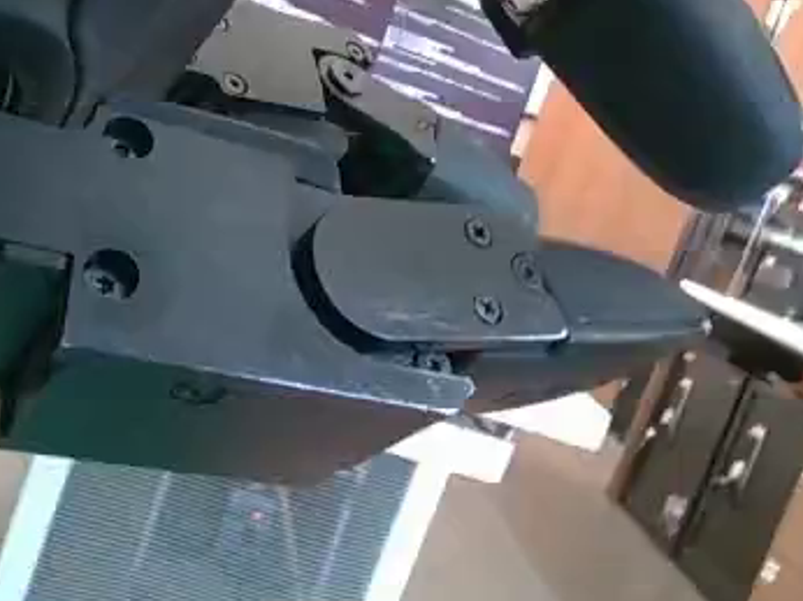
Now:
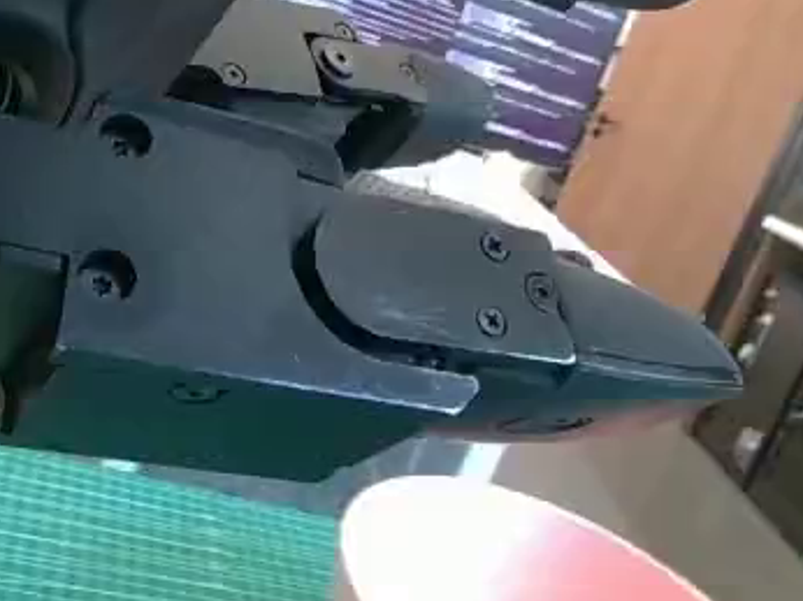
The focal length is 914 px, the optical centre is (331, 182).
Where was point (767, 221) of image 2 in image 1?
[682, 284]
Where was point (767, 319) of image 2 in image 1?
[686, 382]
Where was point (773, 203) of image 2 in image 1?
[687, 267]
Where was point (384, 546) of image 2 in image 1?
out of view
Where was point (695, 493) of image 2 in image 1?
[624, 564]
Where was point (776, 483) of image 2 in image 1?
[703, 550]
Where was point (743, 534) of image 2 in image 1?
out of view
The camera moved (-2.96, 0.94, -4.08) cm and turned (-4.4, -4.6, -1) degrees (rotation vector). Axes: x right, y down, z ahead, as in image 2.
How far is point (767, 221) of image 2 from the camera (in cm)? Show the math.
Match in image 1: (682, 284)
Lens distortion: small
With the camera's turn undone = (682, 284) rotated by (4.4, 4.6, 1) degrees = (765, 223)
Parallax in x = 765 - 767 = -2 px, too small to triangulate
Estimated depth ≈ 325.3 cm
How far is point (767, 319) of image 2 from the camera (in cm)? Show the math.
Match in image 1: (686, 382)
Lens distortion: small
With the camera's turn undone = (686, 382) rotated by (4.4, 4.6, 1) degrees = (764, 322)
Parallax in x = 764 - 767 = -3 px, too small to triangulate
Estimated depth ≈ 302.7 cm
